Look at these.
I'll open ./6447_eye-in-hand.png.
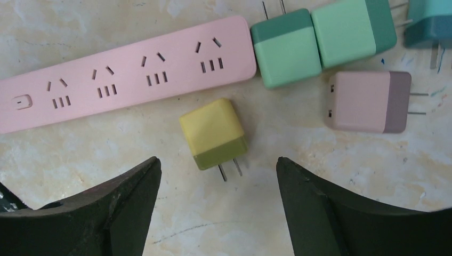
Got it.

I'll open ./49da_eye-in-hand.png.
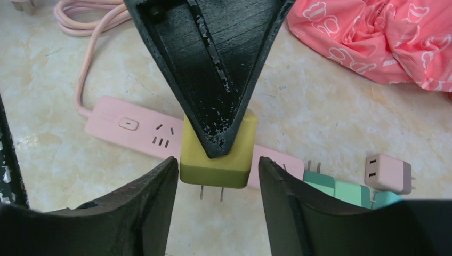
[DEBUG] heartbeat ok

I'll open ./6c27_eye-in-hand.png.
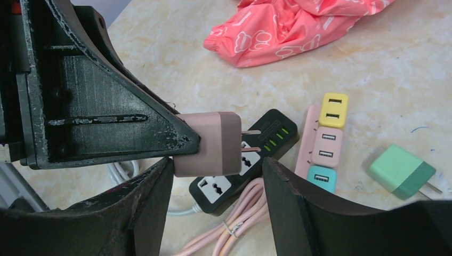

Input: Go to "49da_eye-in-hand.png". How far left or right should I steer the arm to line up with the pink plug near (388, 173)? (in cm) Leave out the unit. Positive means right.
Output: +20.4
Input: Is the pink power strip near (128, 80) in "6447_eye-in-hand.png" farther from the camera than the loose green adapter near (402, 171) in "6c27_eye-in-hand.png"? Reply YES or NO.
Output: NO
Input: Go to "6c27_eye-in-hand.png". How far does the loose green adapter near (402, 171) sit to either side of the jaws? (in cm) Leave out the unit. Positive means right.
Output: +18.5
